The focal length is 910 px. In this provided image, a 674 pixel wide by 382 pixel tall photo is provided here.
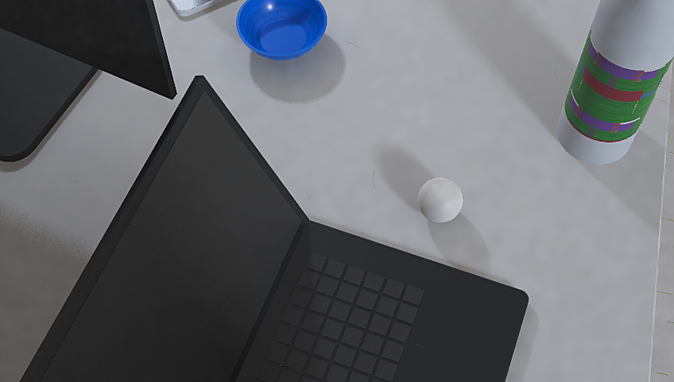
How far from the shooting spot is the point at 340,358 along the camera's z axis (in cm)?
79.4

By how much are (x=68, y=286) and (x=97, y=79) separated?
241 millimetres

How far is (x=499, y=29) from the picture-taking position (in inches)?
39.43

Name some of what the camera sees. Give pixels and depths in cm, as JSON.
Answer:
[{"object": "bowl", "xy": [281, 27], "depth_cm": 100.0}, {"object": "ball", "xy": [439, 200], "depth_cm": 84.5}]

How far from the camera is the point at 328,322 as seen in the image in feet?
2.662

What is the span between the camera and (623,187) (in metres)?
0.897

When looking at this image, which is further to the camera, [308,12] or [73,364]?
[308,12]

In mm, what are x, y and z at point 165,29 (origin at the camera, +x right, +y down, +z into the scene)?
(-189, -179, 1005)

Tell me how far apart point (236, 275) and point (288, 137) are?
202mm

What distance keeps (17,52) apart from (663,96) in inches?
27.01

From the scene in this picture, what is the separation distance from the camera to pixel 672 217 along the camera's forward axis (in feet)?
5.546

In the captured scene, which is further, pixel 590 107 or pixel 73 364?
pixel 590 107

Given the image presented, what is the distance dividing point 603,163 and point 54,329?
55.7 centimetres

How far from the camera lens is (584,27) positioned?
1003 mm

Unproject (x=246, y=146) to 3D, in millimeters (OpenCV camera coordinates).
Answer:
(-77, -38, 780)

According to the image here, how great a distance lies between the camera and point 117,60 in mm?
808

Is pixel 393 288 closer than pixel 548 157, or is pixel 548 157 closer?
pixel 393 288

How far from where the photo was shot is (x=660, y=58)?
2.532ft
